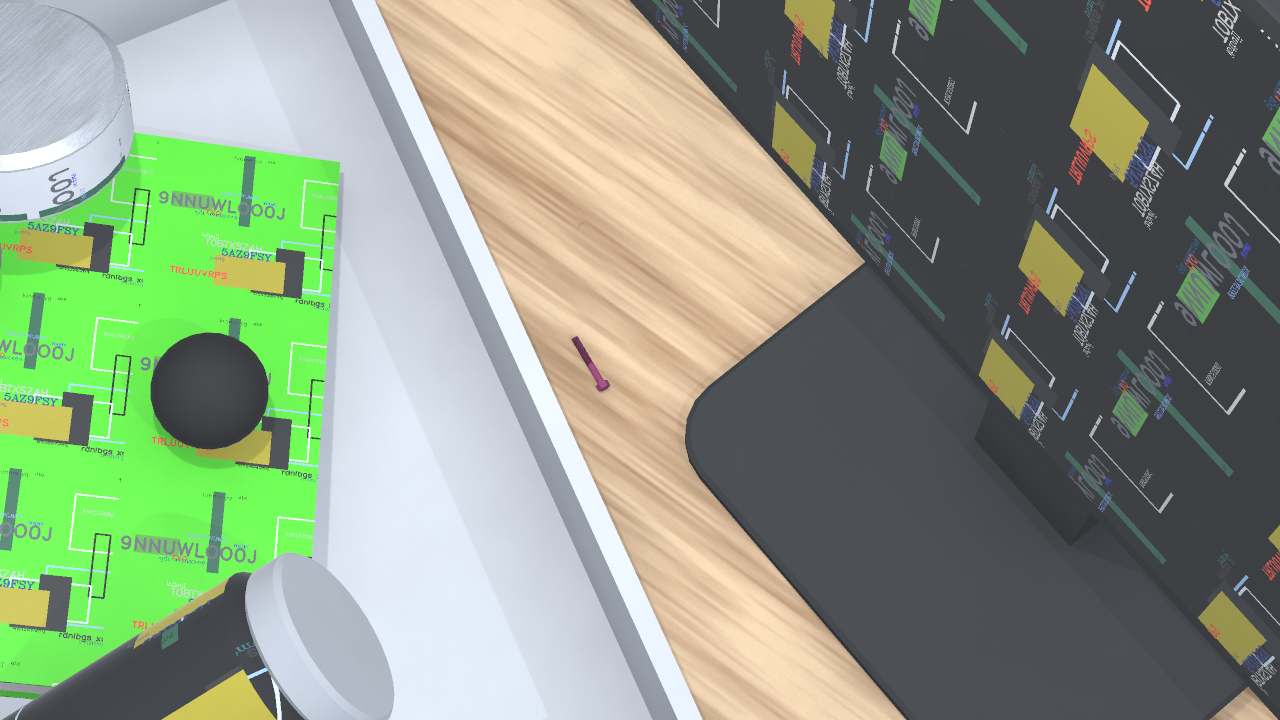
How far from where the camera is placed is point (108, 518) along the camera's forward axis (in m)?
0.96

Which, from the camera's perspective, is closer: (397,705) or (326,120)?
(397,705)

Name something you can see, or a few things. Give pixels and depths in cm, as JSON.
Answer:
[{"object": "ball", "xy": [209, 390], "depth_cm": 95.2}]

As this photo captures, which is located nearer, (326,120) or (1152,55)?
(1152,55)

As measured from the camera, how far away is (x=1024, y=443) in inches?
38.48

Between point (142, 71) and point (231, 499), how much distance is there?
0.682ft

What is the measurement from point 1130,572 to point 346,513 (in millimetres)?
302

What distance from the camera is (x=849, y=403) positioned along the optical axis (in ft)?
3.39

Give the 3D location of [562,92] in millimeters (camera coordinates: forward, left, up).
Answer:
(1086, 32, 109)

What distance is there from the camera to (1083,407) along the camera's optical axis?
2.830 feet

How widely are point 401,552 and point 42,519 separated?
142 mm

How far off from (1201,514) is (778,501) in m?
0.22

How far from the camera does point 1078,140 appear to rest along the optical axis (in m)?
0.72

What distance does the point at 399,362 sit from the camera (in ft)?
3.44

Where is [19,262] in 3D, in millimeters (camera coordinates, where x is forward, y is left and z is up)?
(1002, 234, 37)

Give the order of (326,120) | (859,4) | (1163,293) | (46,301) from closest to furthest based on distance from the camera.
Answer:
(1163,293)
(859,4)
(46,301)
(326,120)

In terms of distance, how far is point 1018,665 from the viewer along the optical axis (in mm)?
1001

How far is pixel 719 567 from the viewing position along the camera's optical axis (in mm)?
1024
